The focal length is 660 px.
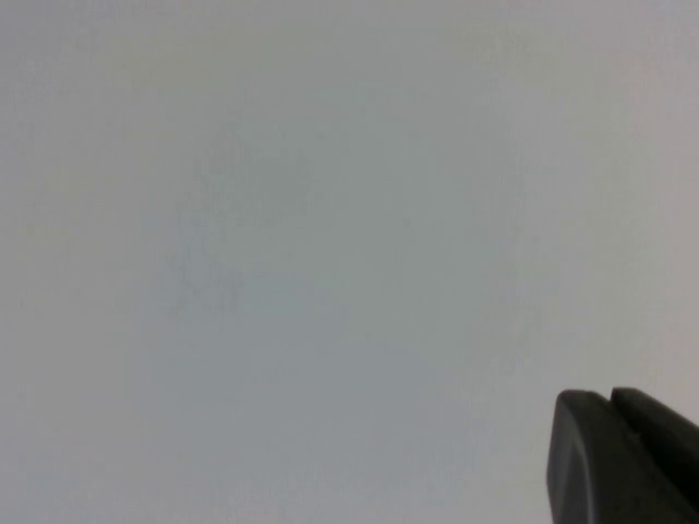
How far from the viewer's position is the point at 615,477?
8.2 cm

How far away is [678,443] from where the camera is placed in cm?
9.1

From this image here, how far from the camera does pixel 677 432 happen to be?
0.307ft

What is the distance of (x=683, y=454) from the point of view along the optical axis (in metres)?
0.089
